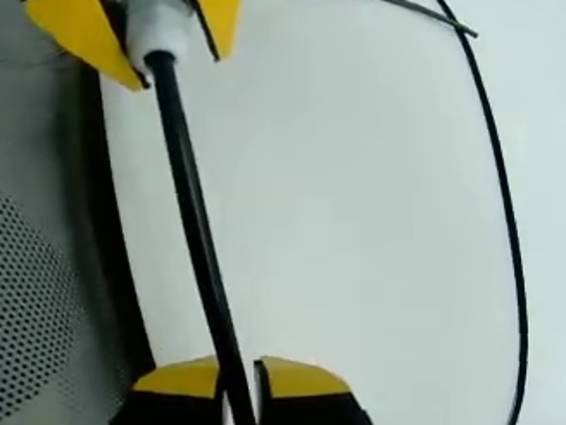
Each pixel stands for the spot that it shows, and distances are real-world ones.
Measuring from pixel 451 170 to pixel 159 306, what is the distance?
0.707 ft

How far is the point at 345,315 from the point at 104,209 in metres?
0.14

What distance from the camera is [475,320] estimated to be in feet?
0.75

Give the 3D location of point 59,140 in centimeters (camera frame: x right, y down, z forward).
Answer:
(-12.0, -3.8, 16.8)

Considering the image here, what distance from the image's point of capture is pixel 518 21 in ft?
1.23

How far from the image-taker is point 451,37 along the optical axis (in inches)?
11.57

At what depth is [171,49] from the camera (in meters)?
0.09

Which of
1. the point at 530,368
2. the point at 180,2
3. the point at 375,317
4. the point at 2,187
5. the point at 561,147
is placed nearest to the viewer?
the point at 180,2

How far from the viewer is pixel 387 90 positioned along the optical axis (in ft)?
0.80

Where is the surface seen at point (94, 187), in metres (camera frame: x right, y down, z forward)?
(-0.098, -0.013, 0.172)

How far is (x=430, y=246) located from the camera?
226mm

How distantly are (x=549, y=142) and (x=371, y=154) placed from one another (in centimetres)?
26.3

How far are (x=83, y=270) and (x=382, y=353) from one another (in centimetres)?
17.1

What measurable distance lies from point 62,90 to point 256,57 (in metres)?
0.12

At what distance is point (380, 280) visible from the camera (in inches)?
8.18

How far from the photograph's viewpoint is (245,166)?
0.20 m

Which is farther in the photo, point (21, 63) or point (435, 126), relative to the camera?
point (435, 126)

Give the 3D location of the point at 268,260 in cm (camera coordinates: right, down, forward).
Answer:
(-0.7, 2.5, 18.7)

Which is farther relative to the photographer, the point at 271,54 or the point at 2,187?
the point at 271,54

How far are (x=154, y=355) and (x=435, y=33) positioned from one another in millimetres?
333

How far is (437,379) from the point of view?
0.682 ft

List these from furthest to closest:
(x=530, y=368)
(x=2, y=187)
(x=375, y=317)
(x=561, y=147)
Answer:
1. (x=561, y=147)
2. (x=530, y=368)
3. (x=375, y=317)
4. (x=2, y=187)
